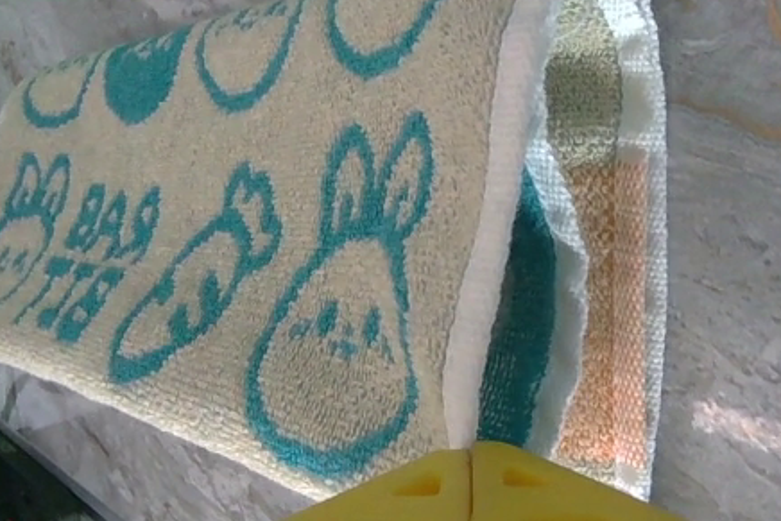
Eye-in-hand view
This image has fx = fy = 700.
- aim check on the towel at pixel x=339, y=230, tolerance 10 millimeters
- Nope
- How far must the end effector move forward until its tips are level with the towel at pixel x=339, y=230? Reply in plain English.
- 51 millimeters or so.
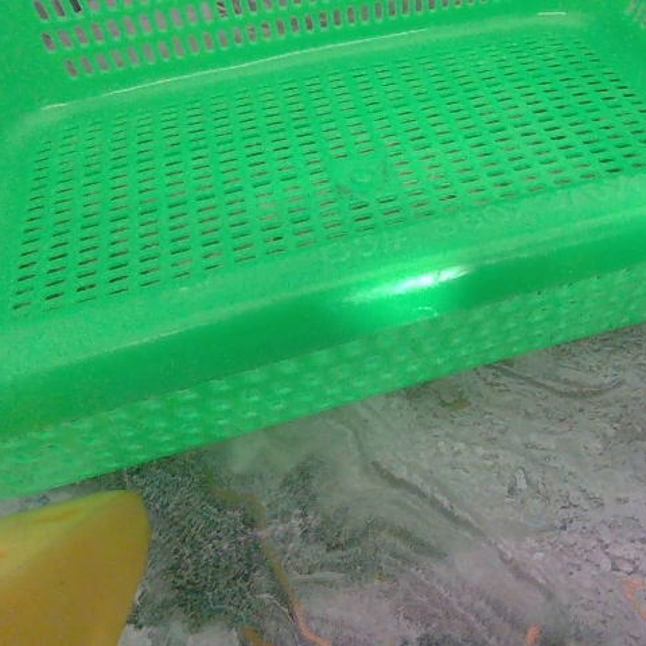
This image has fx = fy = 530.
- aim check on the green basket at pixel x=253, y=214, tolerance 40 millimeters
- Nope
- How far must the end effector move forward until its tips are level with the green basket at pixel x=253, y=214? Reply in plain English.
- 139 millimeters or so.
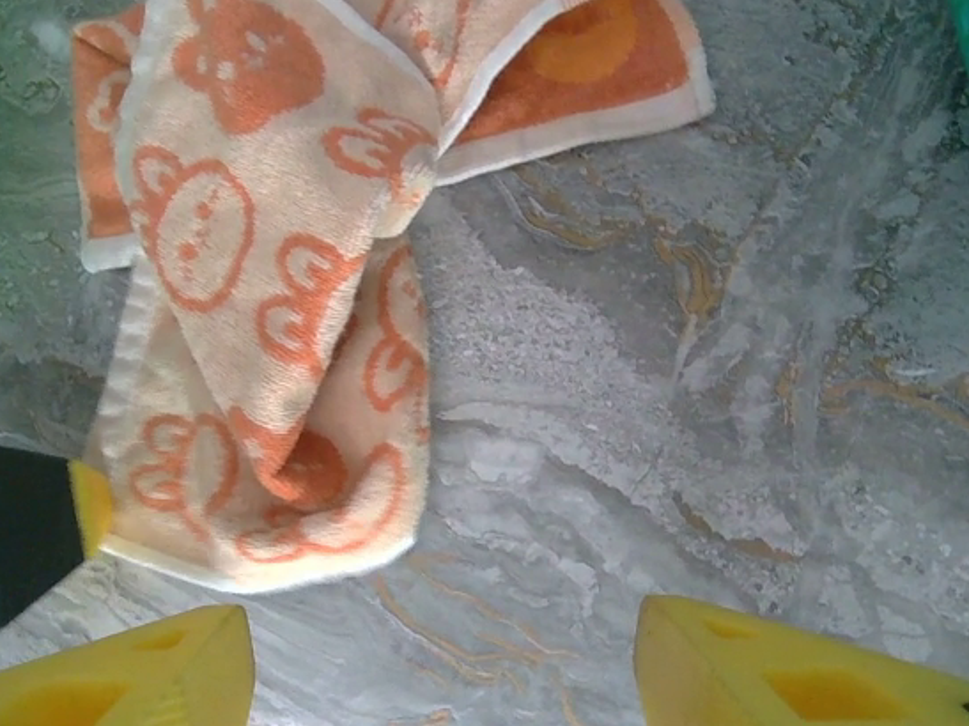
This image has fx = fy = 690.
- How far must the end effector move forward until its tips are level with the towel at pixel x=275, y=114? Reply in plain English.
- 157 millimeters or so.
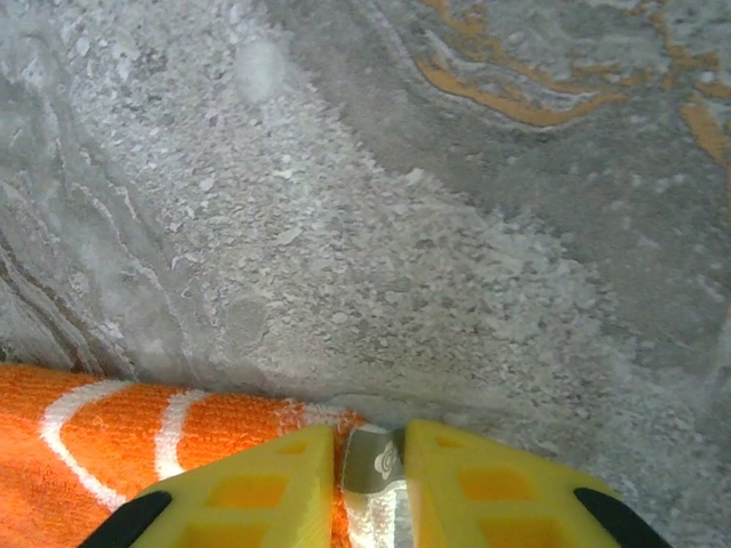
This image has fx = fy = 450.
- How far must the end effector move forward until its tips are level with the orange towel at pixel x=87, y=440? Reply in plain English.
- 9 millimeters or so.
